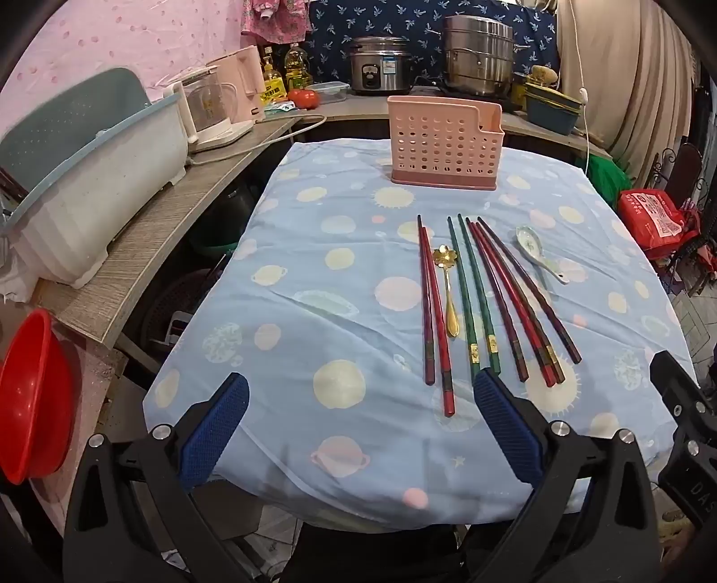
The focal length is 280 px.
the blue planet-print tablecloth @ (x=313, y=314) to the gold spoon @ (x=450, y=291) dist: 144 millimetres
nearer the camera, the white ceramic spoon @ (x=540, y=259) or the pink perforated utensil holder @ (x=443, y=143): The white ceramic spoon
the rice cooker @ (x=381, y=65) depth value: 760 millimetres
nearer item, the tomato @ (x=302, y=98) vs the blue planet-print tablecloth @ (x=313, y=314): The blue planet-print tablecloth
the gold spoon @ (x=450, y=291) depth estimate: 281 millimetres
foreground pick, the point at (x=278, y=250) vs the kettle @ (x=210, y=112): The point at (x=278, y=250)
